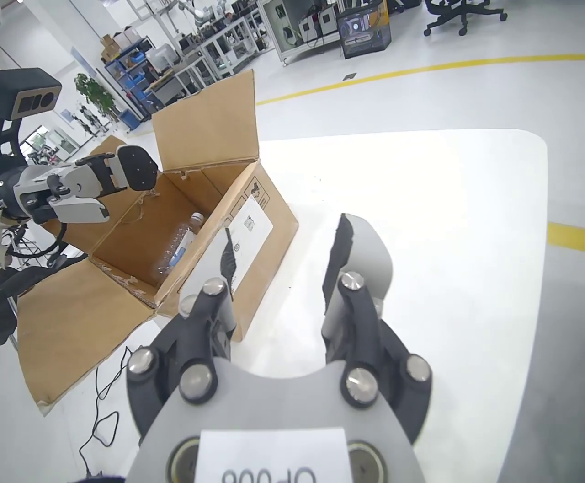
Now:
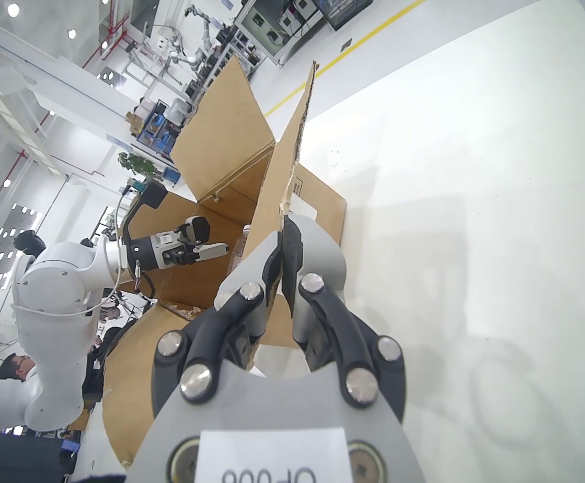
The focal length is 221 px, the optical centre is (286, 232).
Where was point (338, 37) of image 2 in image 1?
[345, 65]
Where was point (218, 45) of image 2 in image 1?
[231, 12]
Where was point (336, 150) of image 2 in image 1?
[318, 178]
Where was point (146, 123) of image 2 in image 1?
[122, 54]
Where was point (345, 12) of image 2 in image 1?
[359, 46]
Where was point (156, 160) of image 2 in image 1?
[118, 97]
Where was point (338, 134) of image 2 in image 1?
[323, 165]
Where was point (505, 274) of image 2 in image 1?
[417, 333]
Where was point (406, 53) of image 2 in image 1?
[396, 110]
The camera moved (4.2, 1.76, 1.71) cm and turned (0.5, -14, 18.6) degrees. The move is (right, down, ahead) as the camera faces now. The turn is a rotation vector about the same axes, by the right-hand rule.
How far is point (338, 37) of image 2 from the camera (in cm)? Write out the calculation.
Match in image 1: (345, 65)
Lens distortion: too large to triangulate
Estimated depth ≈ 222.0 cm
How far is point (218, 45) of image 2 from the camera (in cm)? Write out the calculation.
Match in image 1: (231, 12)
Lens distortion: too large to triangulate
Estimated depth ≈ 468.7 cm
